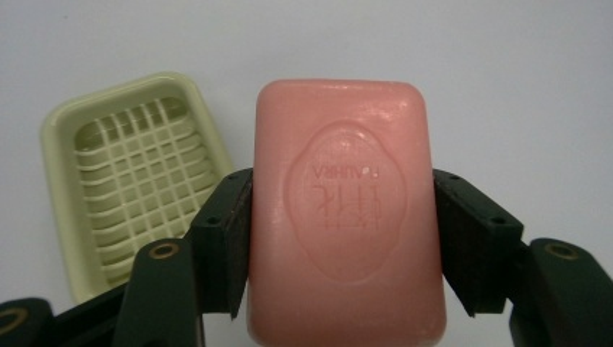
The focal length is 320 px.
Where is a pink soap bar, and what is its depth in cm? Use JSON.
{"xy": [346, 278], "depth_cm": 7.0}
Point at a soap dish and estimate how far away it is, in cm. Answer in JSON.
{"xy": [136, 161], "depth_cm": 17.8}
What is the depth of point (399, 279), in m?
0.071
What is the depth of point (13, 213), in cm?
17.8
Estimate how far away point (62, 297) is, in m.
0.164
